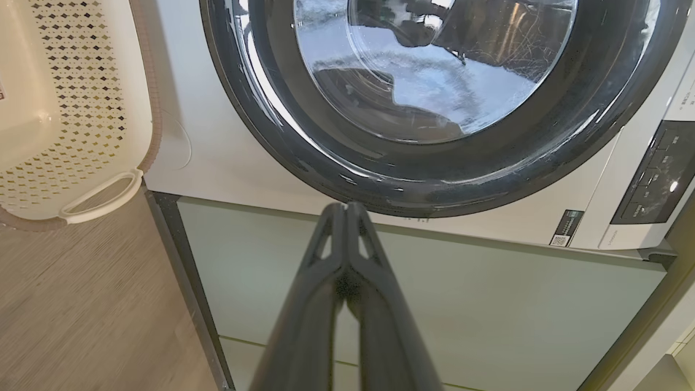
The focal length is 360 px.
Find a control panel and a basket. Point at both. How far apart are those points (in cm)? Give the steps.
Control panel: pixel (665, 168), depth ≈ 42.3 cm
Basket: pixel (62, 55), depth ≈ 42.9 cm
Offset across the image ≈ 74.6 cm
Depth offset = 42.9 - 42.3 = 0.6 cm
Distance = √(offset across the image² + depth offset²) = √(74.6² + 0.6²) = 74.6 cm
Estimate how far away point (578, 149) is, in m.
0.389
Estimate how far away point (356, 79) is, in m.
0.449
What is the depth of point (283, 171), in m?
0.535
